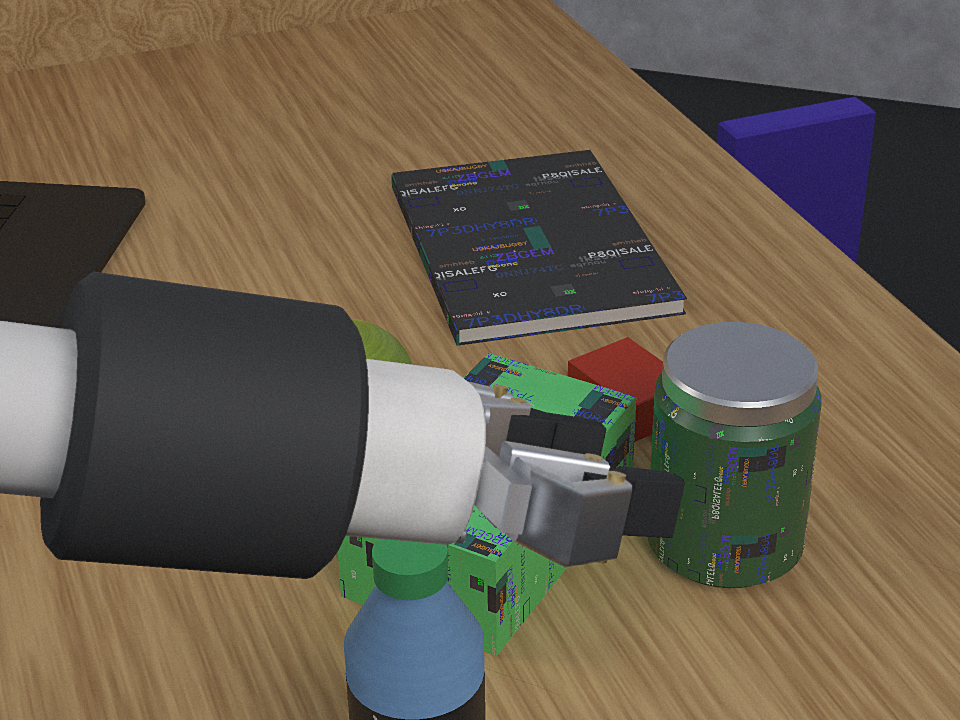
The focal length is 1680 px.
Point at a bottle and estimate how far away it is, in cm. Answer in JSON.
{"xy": [414, 642], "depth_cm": 66.7}
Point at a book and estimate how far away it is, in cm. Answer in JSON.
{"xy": [532, 247], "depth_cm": 116.6}
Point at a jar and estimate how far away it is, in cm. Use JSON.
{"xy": [736, 451], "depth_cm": 82.8}
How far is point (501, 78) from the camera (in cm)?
143.8
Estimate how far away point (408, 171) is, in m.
1.266
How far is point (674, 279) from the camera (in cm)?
112.7
